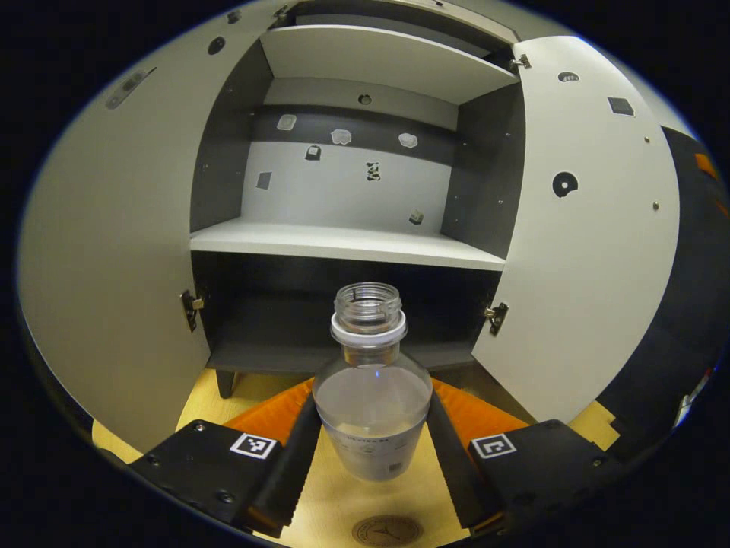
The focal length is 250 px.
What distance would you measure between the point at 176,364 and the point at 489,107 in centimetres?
72.4

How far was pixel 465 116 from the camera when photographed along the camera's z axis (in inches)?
17.73

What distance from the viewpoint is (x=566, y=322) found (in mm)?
206

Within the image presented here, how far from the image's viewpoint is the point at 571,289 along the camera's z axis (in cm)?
20.8

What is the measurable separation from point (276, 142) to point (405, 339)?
541 mm

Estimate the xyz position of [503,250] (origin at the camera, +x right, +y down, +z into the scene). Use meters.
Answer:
(0.230, -0.045, 0.359)

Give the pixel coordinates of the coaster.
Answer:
[387,530]

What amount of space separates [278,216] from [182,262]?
329 mm

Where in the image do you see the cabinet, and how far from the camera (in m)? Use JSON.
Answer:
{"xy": [346, 244], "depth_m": 0.286}

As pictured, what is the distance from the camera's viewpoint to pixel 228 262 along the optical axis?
16.24 inches

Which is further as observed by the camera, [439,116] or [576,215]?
[439,116]

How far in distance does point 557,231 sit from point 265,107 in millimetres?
635

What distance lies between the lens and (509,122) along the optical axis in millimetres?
312

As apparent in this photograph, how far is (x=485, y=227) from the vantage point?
418 mm

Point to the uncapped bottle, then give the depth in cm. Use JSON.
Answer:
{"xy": [371, 388], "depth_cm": 9.4}

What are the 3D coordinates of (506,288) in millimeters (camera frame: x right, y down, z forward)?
(209, 24, 315)

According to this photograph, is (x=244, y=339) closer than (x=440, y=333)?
Yes

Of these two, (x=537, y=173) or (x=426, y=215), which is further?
(x=426, y=215)

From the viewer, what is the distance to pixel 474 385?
1.383ft

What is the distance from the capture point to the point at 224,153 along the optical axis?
1.039 ft
